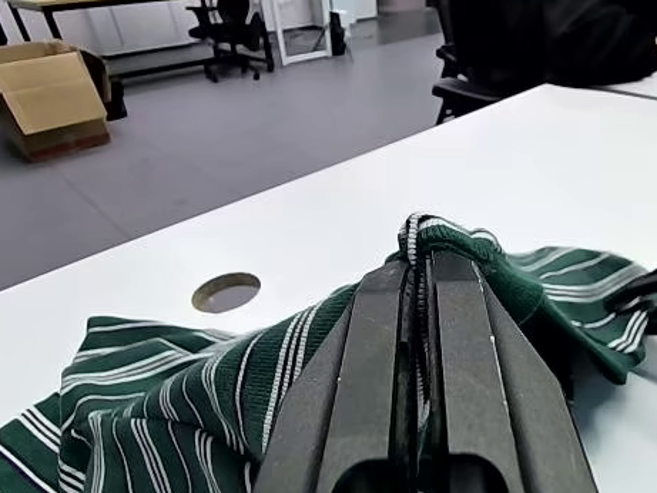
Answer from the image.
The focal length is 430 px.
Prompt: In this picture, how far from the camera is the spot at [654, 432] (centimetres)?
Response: 20.8 centimetres

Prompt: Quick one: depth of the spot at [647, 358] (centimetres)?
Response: 24.3 centimetres

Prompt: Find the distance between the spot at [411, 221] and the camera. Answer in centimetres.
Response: 10.1 centimetres

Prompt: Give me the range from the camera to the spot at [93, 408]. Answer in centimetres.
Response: 23.3 centimetres

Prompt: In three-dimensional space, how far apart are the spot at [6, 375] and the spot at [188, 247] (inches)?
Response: 6.2 inches

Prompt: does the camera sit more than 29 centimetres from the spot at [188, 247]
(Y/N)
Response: Y

